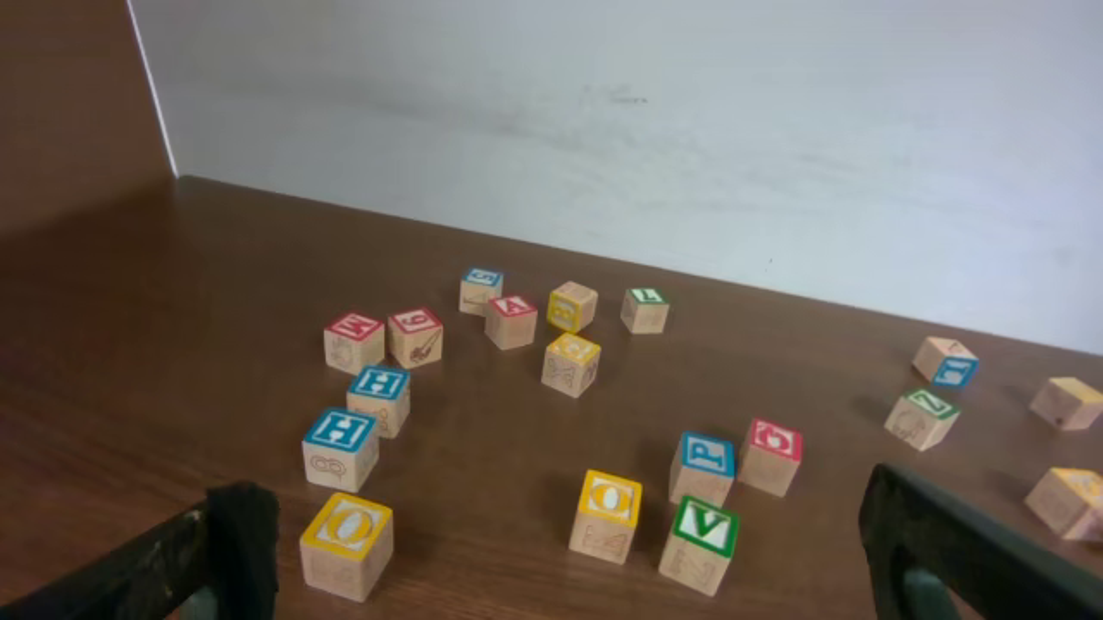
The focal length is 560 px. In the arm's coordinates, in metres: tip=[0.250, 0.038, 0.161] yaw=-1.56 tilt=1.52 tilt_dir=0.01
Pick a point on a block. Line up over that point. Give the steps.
Block: pixel (607, 517)
Going straight down, the gripper lands: below the picture
Offset right in the picture ~ 0.047 m
Offset up in the picture ~ 0.125 m
Picture right, in the arm's axes = (cos(yaw), sin(yaw)) = (cos(-1.56), sin(-1.56)) = (0.011, -1.000)
Picture up, in the arm's axes = (-sin(yaw), cos(yaw)) = (1.000, 0.011)
Move = offset right * picture right + offset up * picture up = 0.047 * (0.011, -1.000) + 0.125 * (1.000, 0.011) = (0.126, -0.046) m
Goal = tip + move = (0.250, 0.038) + (0.126, -0.046) = (0.376, -0.008) m
Length of the move = sqrt(0.126**2 + (-0.046)**2) = 0.134 m
Lined up already (within 0.02 m)? 0.134 >= 0.02, so no
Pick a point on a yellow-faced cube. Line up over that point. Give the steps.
Yellow-faced cube: pixel (573, 355)
Going straight down, the gripper lands: below the picture
Offset right in the picture ~ 0.033 m
Offset up in the picture ~ 0.265 m
Picture right, in the arm's axes = (cos(yaw), sin(yaw)) = (cos(-1.56), sin(-1.56)) = (0.011, -1.000)
Picture up, in the arm's axes = (-sin(yaw), cos(yaw)) = (1.000, 0.011)
Move = offset right * picture right + offset up * picture up = 0.033 * (0.011, -1.000) + 0.265 * (1.000, 0.011) = (0.265, -0.030) m
Goal = tip + move = (0.250, 0.038) + (0.265, -0.030) = (0.515, 0.008) m
Length of the move = sqrt(0.265**2 + (-0.030)**2) = 0.267 m
Lined up already (within 0.02 m)? 0.267 >= 0.02, so no
